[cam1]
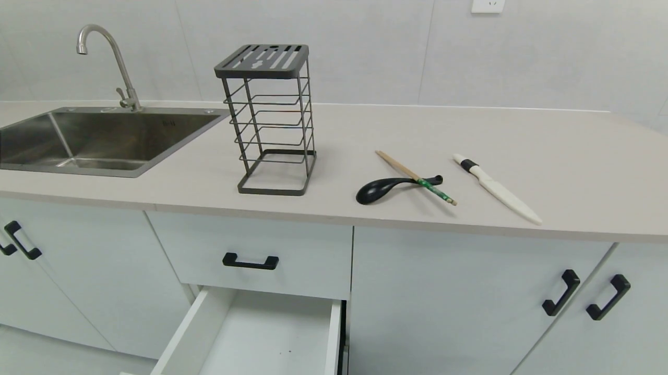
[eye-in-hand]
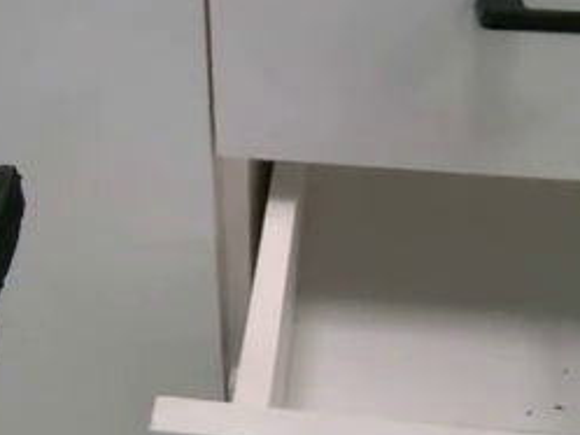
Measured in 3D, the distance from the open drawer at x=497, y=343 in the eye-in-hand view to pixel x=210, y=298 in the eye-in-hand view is 21.3 cm.
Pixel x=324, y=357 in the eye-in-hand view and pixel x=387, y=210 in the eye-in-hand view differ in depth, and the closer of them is pixel x=324, y=357 in the eye-in-hand view.
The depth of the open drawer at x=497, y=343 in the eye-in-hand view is 55.9 cm.
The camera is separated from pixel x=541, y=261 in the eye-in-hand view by 61.7 cm.
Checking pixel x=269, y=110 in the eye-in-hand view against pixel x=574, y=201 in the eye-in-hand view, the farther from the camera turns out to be pixel x=574, y=201 in the eye-in-hand view.
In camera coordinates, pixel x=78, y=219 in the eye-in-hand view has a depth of 47.5 cm.
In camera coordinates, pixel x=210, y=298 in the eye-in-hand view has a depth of 50.9 cm.
